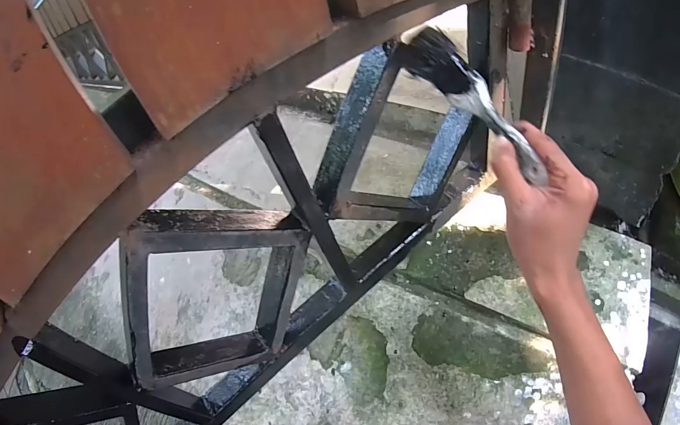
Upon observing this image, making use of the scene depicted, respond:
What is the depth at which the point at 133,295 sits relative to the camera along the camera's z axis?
292mm

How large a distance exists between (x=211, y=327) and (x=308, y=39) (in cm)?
66.7

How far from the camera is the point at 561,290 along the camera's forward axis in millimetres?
264

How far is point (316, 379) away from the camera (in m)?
0.629

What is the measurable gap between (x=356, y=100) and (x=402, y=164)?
0.396 meters

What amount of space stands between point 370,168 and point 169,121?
0.558 meters

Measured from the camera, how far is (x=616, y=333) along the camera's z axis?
46.0cm

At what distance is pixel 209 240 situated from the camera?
0.313m

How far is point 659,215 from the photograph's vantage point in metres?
0.586

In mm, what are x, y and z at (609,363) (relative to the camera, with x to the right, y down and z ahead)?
(223, 124, 253)

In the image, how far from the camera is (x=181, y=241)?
11.73 inches

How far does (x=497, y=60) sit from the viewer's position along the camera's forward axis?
42.5 centimetres

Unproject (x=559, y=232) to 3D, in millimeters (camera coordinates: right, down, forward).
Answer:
(161, 12, 256)

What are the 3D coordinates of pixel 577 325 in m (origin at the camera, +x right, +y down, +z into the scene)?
(0.185, 0.087, 0.257)

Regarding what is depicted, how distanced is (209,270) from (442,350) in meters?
0.542

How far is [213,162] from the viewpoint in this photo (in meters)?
0.997

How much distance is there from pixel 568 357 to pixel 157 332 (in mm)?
890
